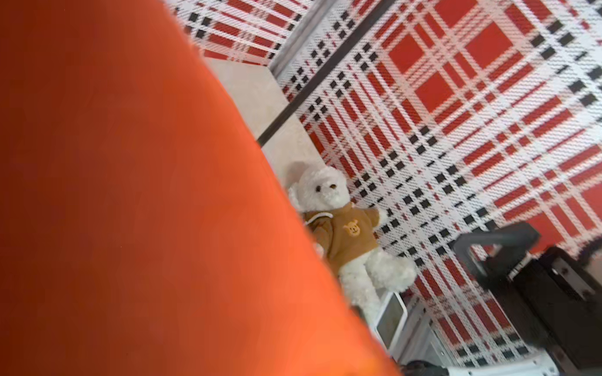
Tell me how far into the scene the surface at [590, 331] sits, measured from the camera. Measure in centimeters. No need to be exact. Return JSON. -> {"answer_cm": 19}
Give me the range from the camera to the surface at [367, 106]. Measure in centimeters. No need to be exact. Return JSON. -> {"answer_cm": 76}
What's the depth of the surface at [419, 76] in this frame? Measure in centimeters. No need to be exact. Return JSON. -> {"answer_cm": 66}
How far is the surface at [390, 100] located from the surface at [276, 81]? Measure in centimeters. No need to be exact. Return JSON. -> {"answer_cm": 39}
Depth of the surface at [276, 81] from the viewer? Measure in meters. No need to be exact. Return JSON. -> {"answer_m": 0.93}
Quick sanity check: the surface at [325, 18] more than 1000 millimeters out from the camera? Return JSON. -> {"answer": false}
